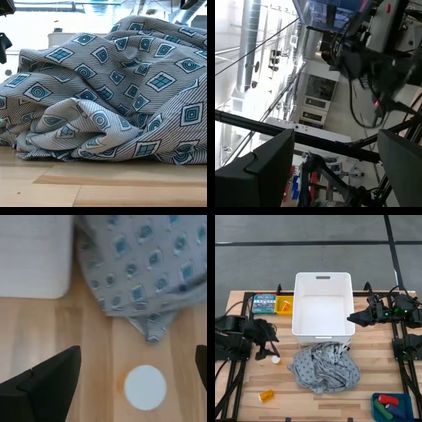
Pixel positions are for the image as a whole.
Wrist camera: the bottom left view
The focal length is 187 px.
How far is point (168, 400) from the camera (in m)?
0.27
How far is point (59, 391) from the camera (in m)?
0.08
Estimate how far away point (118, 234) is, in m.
0.21
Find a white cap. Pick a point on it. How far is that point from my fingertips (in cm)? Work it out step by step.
Where the fingertips would meet: pixel (141, 352), depth ≈ 11.0 cm
White cap: pixel (144, 386), depth ≈ 20.8 cm
Forward = object depth - fingertip depth = 20.8 - 11.0 = 9.8 cm
Right of the fingertips ≈ 1.3 cm
Down from the fingertips ≈ 5.5 cm
Straight-line distance = √(forward² + right² + down²) = √(9.8² + 1.3² + 5.5²) = 11.3 cm
